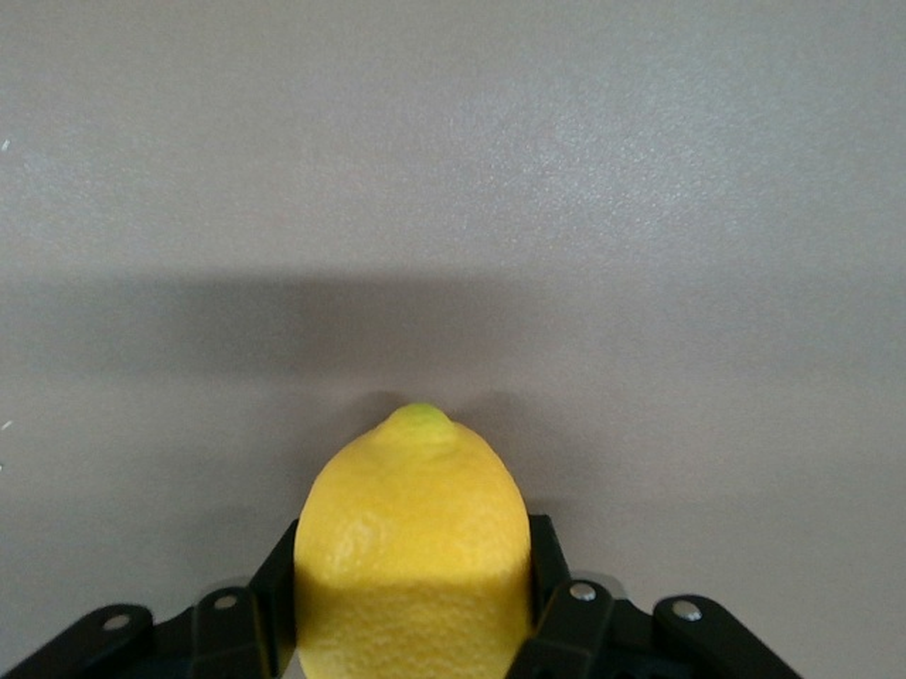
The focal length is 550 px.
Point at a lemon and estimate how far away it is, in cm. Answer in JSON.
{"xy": [414, 545], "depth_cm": 11.4}
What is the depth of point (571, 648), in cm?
9.0
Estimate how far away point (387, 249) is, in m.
0.154
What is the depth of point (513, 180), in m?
0.151
